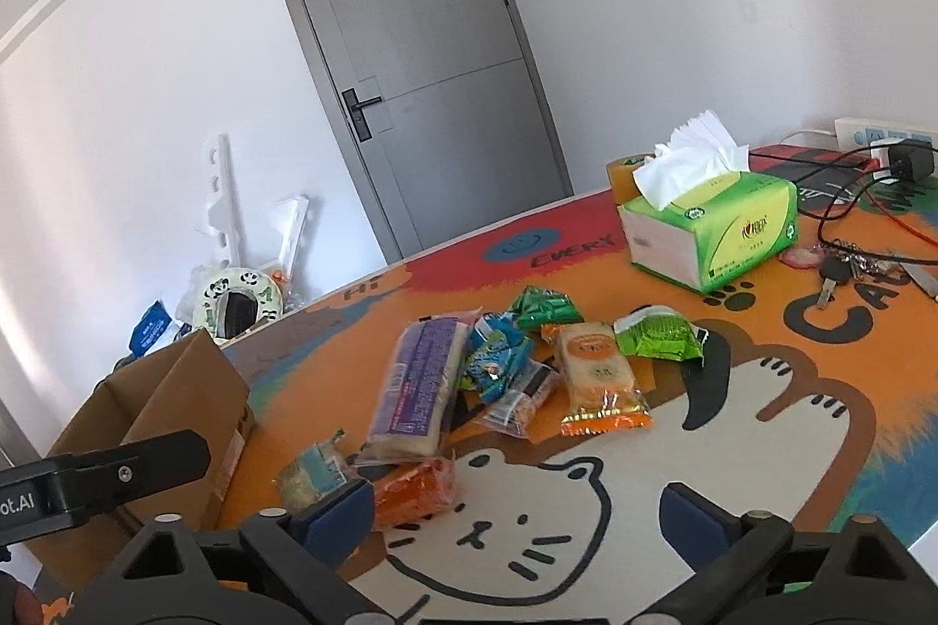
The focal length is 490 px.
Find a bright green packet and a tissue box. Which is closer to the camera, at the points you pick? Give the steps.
Bright green packet: at (654, 332), depth ≈ 28.4 cm
Tissue box: at (737, 221), depth ≈ 32.8 cm
Comparison: 28.4 < 32.8
Closer to the camera: bright green packet
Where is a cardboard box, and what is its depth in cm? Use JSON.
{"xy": [187, 385], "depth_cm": 30.8}
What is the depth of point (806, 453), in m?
0.207
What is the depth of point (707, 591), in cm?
6.4
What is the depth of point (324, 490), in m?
0.266
